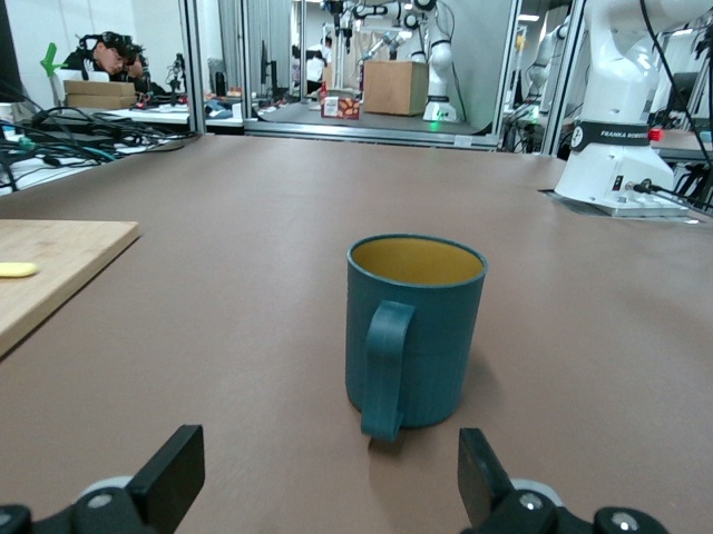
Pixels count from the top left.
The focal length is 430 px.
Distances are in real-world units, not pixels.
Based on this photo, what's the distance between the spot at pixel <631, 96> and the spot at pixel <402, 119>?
approx. 195.7 centimetres
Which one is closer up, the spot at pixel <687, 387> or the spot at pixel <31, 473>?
the spot at pixel <31, 473>
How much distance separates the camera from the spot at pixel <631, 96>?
approx. 71.1 centimetres
